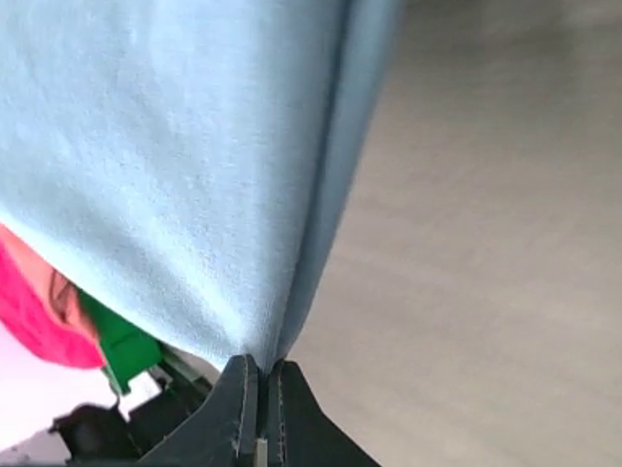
Input: Looking at this photo, what's the depth of the spot at (488, 409)?
Output: The camera is 10 inches from the spot at (488, 409).
Input: Distance of the spot at (407, 248) from the lens?
Output: Looks like 10 inches.
Input: What's the 3D distance the spot at (195, 111) to the spot at (418, 360)?
Output: About 6 inches, straight-line.
Input: what's the real distance the spot at (407, 248) to the spot at (86, 265)
Output: Looks like 5 inches.
Input: Nearer to camera: the spot at (195, 111), or the spot at (418, 360)?
Output: Looks like the spot at (195, 111).
